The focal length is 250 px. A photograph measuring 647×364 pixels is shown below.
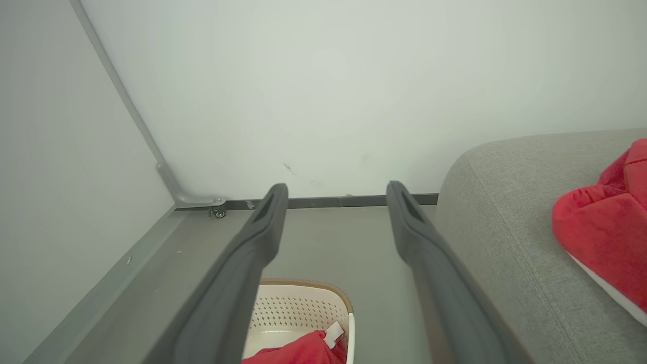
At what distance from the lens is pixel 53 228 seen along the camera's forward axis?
654 mm

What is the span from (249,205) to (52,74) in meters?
0.709

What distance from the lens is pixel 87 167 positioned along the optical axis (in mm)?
747

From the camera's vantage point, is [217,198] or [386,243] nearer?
[386,243]

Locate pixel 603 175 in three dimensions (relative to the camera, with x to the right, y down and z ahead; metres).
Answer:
(0.323, -0.027, 0.272)

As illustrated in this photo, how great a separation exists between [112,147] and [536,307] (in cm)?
113.8

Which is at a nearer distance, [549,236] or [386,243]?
[549,236]

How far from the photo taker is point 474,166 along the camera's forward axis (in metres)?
0.449

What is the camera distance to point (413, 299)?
0.645m

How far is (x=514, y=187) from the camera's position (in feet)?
1.176

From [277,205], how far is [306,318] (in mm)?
584

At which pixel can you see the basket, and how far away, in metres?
(298, 314), 0.605 metres

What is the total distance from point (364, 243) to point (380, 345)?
0.316m

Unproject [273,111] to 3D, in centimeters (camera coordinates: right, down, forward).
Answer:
(-16.2, -28.3, 79.9)

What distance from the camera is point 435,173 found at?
827 millimetres

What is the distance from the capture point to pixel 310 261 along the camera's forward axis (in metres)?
0.805

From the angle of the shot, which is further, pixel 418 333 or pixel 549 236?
pixel 418 333

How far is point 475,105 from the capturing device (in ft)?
2.226
